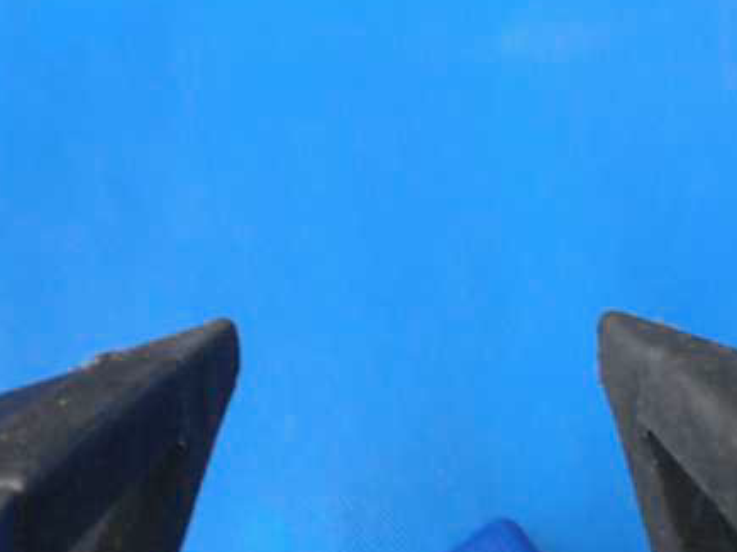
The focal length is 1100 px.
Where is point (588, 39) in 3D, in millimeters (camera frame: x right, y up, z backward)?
(60, 65, -302)

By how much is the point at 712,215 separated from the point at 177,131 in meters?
0.145

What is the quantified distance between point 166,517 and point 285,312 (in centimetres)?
15.7

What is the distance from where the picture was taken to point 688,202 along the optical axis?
284 mm

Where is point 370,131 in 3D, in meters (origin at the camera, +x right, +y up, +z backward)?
(0.000, 0.039, -0.300)

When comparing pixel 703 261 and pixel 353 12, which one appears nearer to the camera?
pixel 703 261

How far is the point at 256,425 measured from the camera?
27.7 centimetres

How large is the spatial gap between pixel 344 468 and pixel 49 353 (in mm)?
83

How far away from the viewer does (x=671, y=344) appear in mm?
136

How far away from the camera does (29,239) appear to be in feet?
0.981

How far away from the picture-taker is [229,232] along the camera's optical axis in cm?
29.5

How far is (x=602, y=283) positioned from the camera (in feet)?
0.918

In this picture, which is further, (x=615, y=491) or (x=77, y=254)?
(x=77, y=254)

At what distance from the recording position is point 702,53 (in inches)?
11.68

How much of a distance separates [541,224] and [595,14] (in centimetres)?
6.4

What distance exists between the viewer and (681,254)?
0.280 metres

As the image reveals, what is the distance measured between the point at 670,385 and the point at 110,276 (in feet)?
0.650

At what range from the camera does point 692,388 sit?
0.387ft

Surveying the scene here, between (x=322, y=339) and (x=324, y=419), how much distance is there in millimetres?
21

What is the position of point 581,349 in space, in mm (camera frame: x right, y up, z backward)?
(54, -18, -275)
